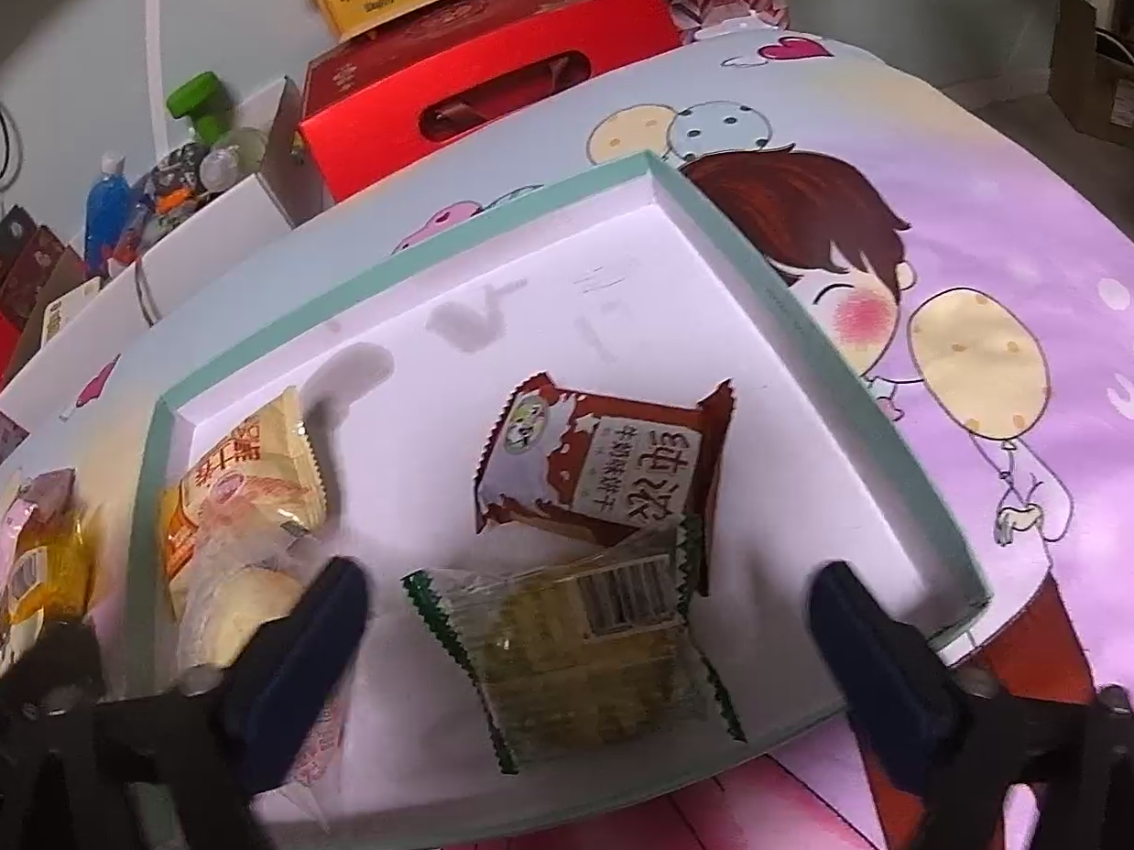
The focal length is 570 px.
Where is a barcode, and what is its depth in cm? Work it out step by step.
Pixel: (626, 596)
Edge pixels: (583, 609), (673, 588)
Size in pixels = √((673 - 583)² + (609 - 588)²) = 92 px
Real size ≈ 2.3 cm
Distance from the camera = focal length · real size / size in pixels = 570 · 2.3 / 92 = 14.2 cm
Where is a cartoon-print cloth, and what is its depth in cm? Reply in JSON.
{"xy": [997, 365], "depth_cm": 16.5}
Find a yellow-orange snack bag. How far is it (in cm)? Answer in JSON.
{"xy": [260, 476], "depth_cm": 18.5}
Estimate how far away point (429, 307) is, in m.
0.261
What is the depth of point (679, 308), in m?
0.221
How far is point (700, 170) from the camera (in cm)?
25.5
